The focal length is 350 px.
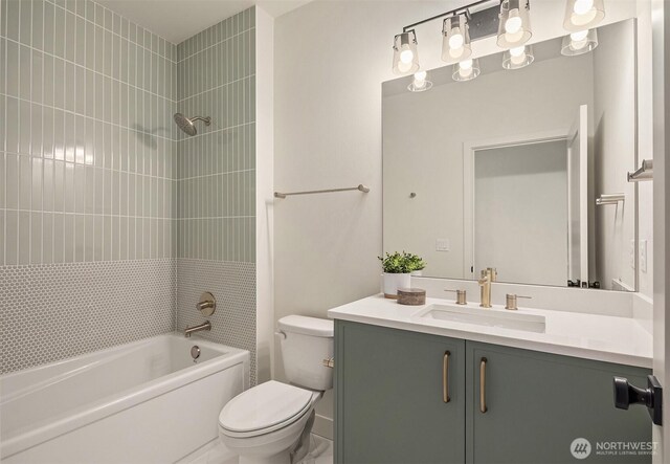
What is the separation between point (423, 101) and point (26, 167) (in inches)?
82.6

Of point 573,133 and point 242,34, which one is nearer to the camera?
point 573,133

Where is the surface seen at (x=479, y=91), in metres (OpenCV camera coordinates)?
(0.67, -0.65, 1.63)

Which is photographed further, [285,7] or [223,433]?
[285,7]

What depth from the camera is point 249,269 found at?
224cm

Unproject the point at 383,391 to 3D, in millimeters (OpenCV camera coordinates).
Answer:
(180, 587, 1310)

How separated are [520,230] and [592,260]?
278 mm

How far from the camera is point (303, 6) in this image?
87.4 inches

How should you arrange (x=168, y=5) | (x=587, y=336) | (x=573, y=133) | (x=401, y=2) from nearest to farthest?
(x=587, y=336) < (x=573, y=133) < (x=401, y=2) < (x=168, y=5)

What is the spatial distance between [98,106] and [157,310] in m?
1.38

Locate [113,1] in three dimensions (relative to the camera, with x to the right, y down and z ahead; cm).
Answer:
(-135, -141, 217)

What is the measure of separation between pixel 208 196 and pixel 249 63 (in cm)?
91

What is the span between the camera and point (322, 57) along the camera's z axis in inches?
83.7

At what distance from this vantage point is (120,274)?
2.30 m

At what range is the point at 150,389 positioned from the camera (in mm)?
1652

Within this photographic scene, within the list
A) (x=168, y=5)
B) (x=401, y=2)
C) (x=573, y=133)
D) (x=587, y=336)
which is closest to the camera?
(x=587, y=336)

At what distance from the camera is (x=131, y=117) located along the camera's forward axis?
2377mm

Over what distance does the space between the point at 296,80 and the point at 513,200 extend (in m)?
1.48

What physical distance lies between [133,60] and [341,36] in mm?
1439

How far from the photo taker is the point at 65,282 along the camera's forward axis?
6.66ft

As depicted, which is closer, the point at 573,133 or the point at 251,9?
the point at 573,133

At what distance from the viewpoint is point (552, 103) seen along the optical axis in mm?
1483

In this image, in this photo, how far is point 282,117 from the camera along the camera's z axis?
7.59 feet
